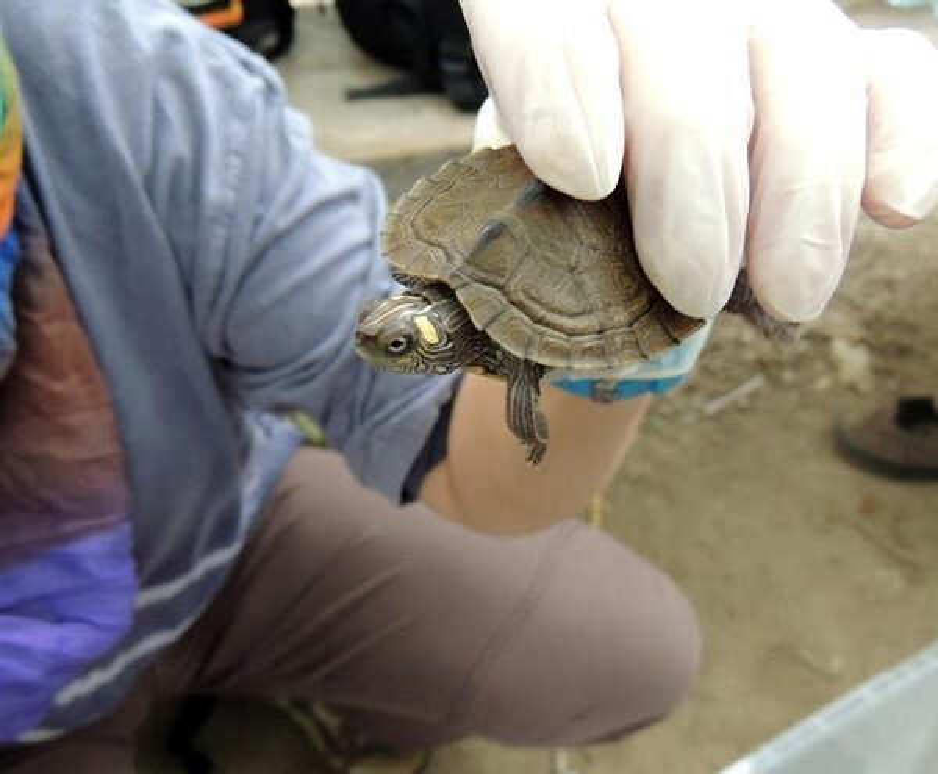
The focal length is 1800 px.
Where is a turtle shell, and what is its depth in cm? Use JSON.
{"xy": [532, 263], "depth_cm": 30.2}
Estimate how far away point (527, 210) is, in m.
0.30
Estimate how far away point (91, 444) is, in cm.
37.5
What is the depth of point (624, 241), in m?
0.31
